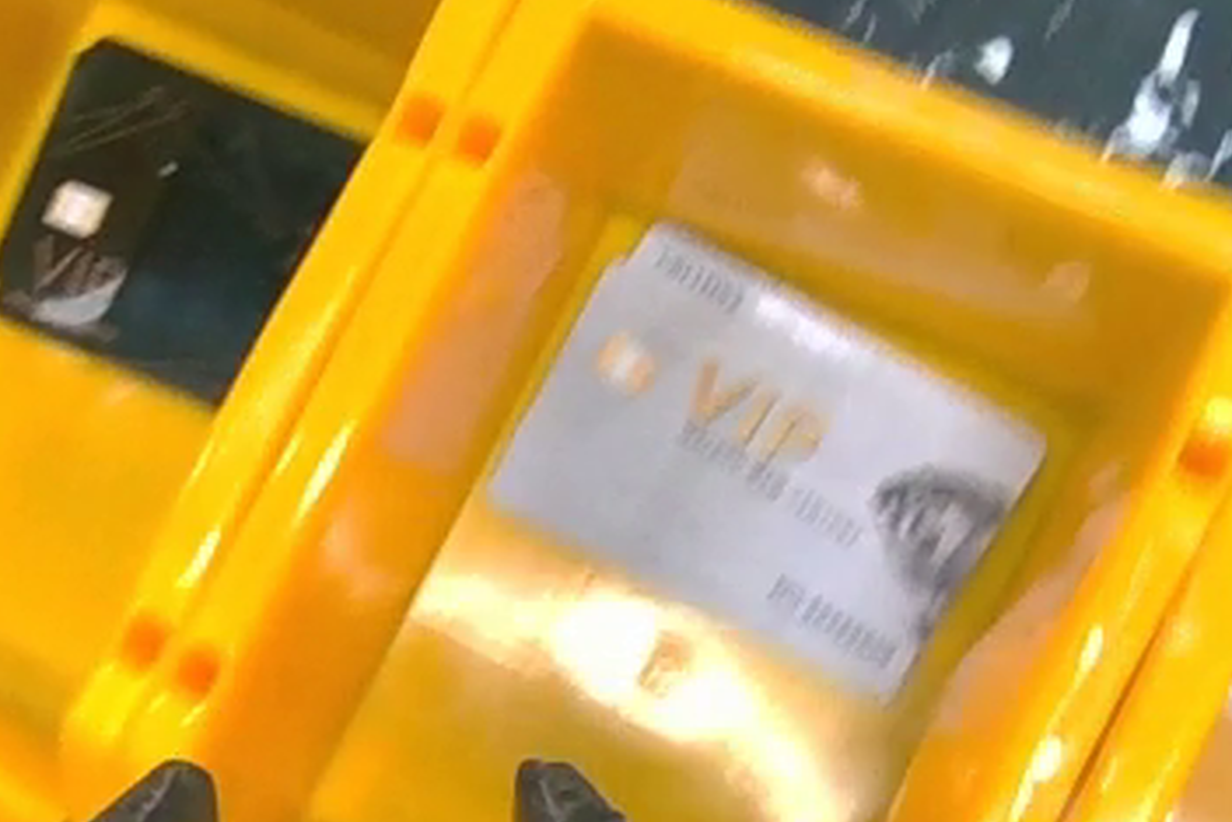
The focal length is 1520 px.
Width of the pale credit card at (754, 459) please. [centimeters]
about 6.0 cm
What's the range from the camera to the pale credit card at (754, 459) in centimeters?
about 28.5 cm
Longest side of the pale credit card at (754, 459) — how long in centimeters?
about 8.6 cm
